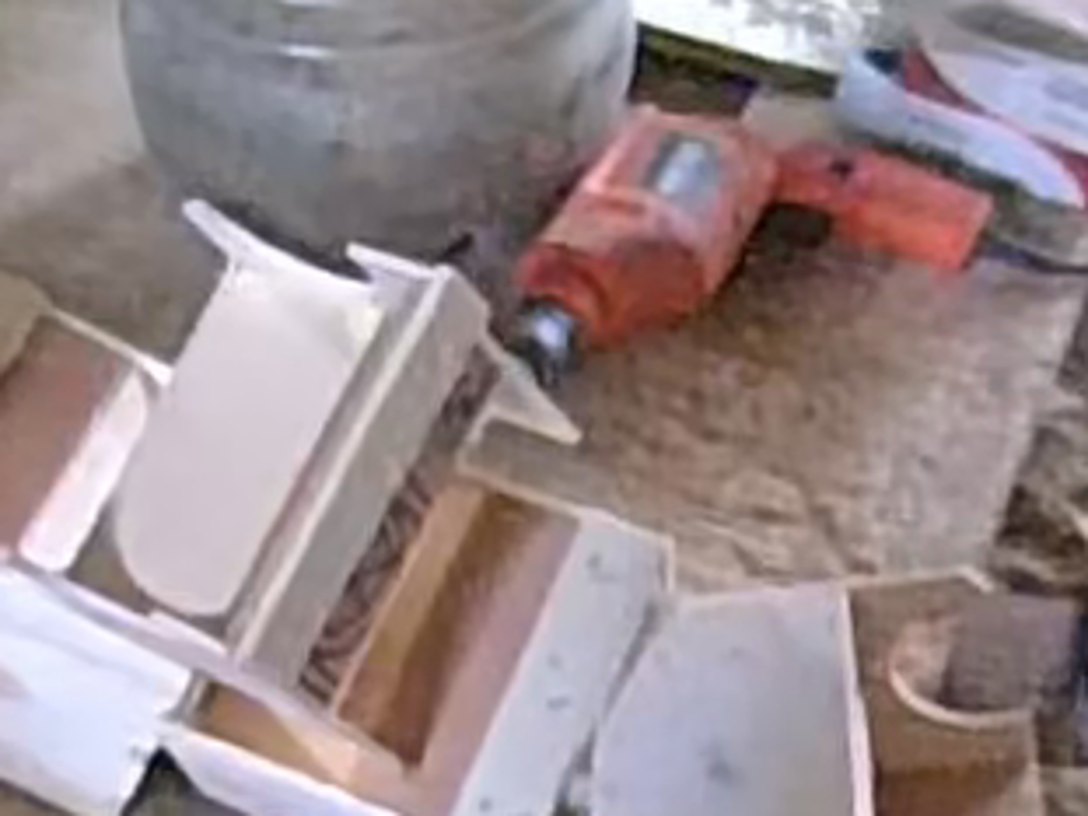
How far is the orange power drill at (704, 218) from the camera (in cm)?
108.5
